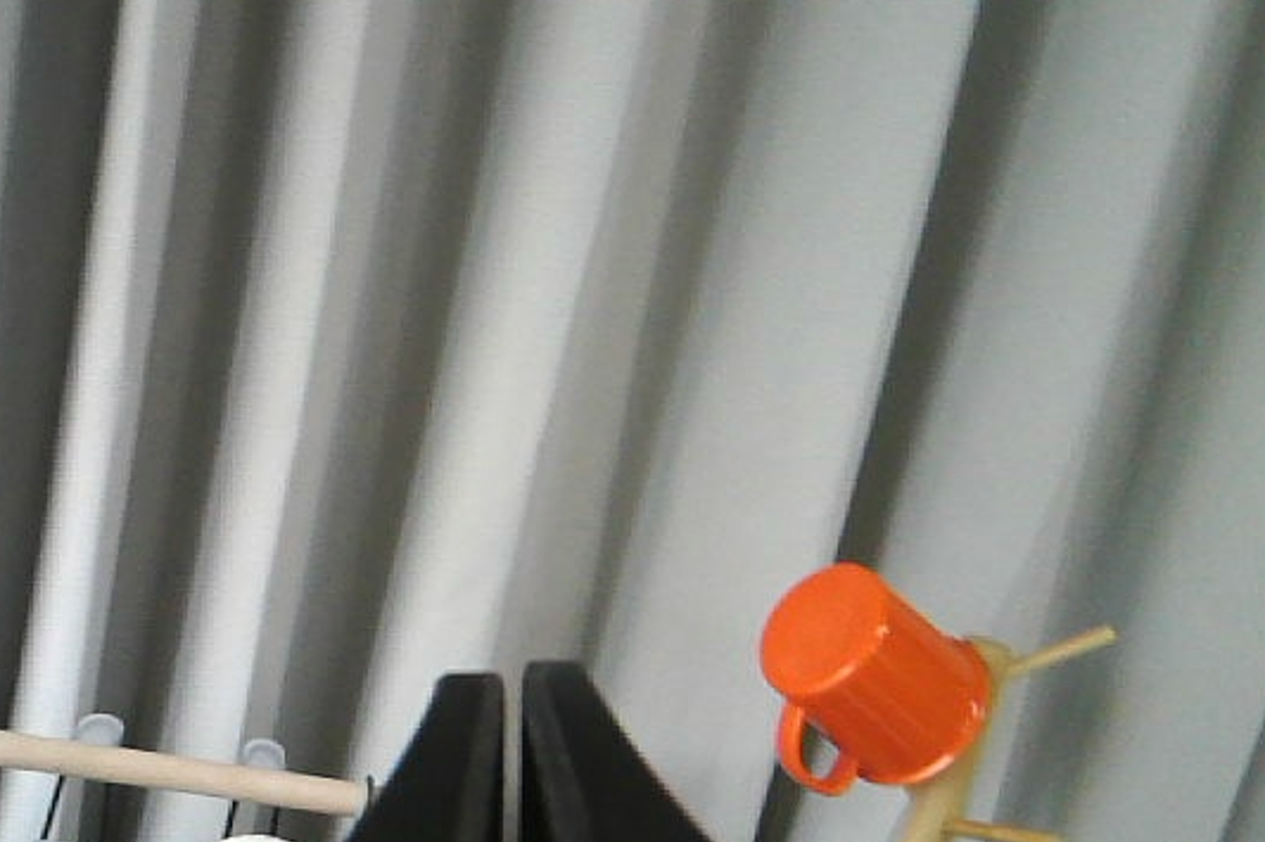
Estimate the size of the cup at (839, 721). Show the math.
Physical size: about 8.5 cm
Edge pixels: (797, 779), (918, 615)
Size in the image = sqrt((918 - 797)^2 + (779 - 615)^2) = 204 px
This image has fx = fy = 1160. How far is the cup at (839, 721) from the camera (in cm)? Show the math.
Depth = focal length * physical size / size in the image = 1160 * 8.5 / 204 = 48.3 cm
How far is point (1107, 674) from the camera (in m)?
0.728
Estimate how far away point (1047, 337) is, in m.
0.636
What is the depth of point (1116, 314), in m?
0.625
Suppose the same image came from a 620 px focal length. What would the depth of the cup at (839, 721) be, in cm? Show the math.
Depth = focal length * physical size / size in the image = 620 * 8.5 / 204 = 25.8 cm
